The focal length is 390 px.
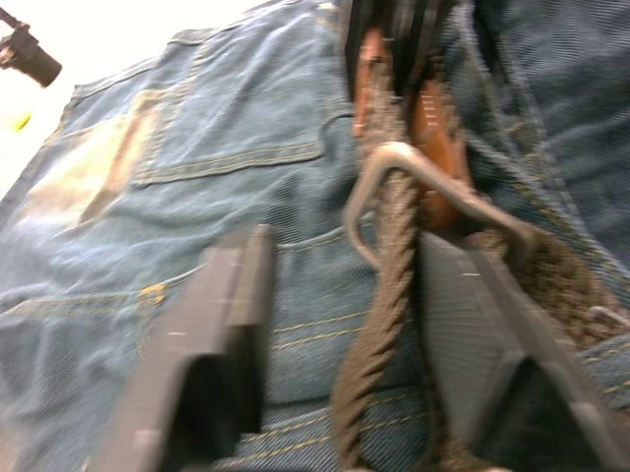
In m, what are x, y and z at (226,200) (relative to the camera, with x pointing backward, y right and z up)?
(-0.209, -0.046, 0.018)

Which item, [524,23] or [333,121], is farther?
[333,121]

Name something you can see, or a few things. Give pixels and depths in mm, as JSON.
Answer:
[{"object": "braid", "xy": [383, 286], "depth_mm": 84}, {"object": "silver buckle", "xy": [393, 163], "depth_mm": 88}]

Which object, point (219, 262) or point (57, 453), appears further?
point (57, 453)

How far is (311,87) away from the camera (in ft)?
0.733

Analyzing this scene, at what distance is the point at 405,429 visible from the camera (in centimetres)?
11.4

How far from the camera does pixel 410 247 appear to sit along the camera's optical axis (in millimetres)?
84

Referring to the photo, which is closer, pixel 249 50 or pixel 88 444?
pixel 88 444

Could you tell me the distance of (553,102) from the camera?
0.428 ft

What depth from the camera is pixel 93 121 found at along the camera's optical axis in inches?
15.37

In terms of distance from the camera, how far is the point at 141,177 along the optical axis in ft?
0.908

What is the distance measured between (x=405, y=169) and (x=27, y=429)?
0.806 ft

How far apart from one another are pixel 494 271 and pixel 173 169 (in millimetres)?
233

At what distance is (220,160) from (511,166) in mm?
163

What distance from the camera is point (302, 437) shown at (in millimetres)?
130

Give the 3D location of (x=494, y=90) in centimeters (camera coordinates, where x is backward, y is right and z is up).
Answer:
(-14.2, 6.8, 5.3)

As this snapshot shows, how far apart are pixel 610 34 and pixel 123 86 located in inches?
15.83

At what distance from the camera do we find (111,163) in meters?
0.319
